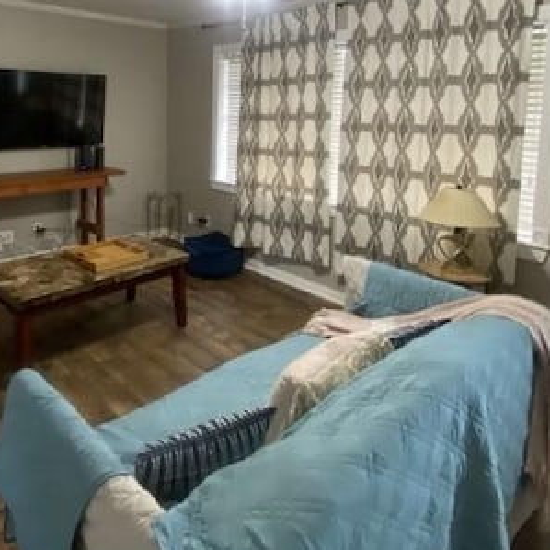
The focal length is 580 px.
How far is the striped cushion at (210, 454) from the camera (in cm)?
123.3
